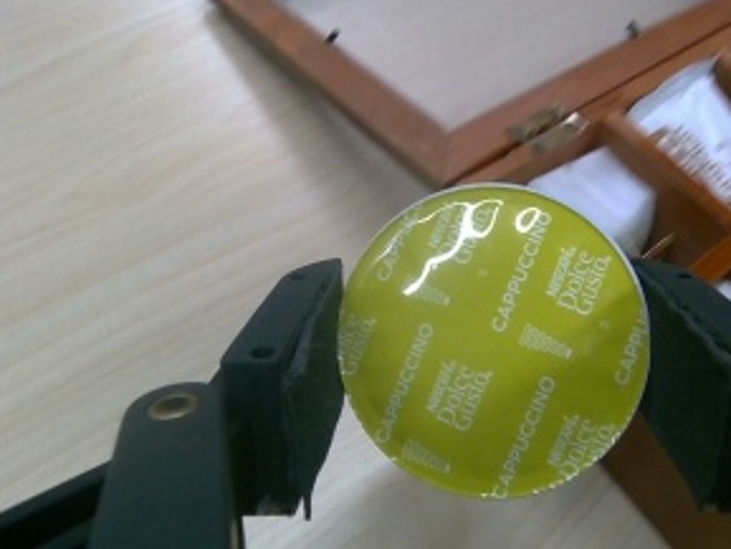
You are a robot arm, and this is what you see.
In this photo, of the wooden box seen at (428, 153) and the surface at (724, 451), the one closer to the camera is the surface at (724, 451).
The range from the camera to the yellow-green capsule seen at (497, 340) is 84 millimeters.
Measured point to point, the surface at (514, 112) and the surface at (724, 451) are 140 millimeters apart.
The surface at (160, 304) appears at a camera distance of 202 millimeters.
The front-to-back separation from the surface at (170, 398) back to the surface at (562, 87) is 118 millimeters.
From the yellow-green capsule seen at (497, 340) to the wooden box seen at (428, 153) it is 104 millimeters.
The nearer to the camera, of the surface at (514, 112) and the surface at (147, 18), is the surface at (514, 112).
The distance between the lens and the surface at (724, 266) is 146 millimeters.
